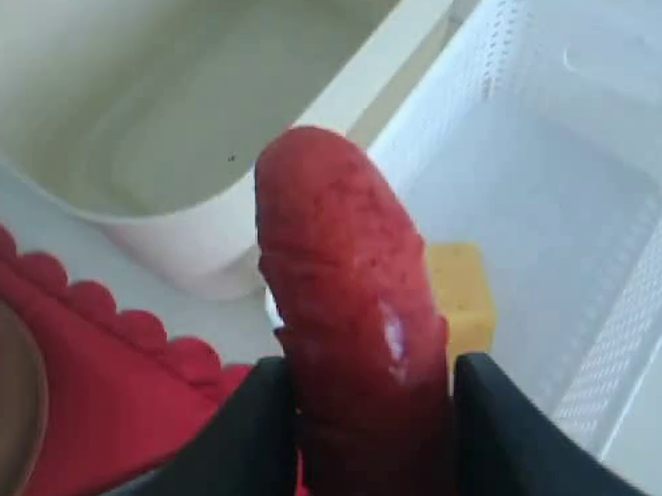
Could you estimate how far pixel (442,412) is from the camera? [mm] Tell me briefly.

The depth is 107mm.

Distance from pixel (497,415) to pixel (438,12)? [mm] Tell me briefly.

That's roughly 272mm.

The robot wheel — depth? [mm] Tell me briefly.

There isn't a robot wheel in this view.

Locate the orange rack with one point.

I don't see the orange rack anywhere in the frame.

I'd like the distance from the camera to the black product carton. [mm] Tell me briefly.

I can't find the black product carton in this picture.

